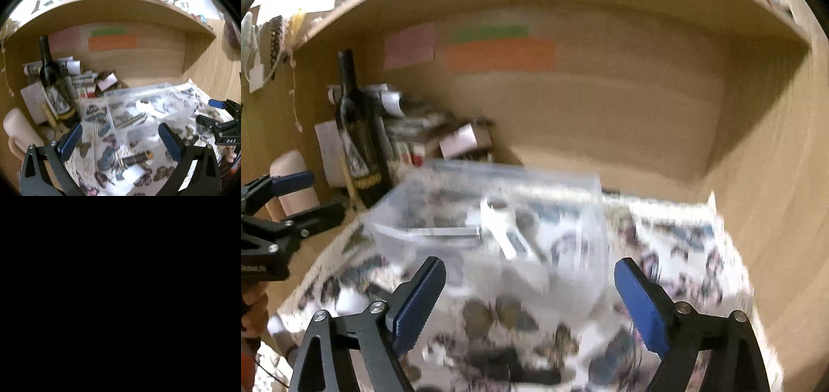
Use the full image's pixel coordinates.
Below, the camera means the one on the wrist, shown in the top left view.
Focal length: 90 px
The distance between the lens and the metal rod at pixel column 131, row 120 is 27.2 cm.
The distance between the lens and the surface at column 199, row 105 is 30.9 cm.
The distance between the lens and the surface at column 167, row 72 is 45.6 cm.
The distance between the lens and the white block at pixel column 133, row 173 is 12.4 cm.
